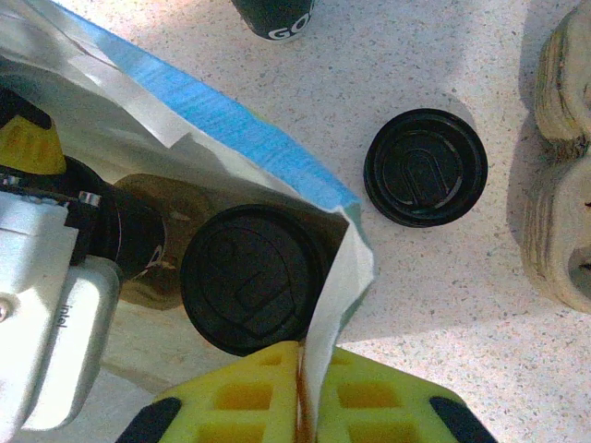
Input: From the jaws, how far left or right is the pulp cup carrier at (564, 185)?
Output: 0.166 m right
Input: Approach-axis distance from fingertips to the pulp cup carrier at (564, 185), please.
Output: 0.145 m
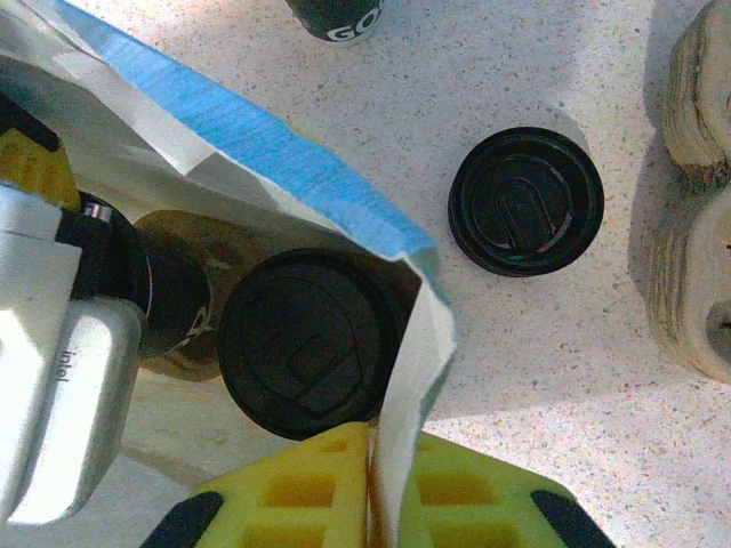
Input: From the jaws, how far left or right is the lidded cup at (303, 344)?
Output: 0.030 m left
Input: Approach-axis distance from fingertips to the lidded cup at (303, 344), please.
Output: 0.096 m
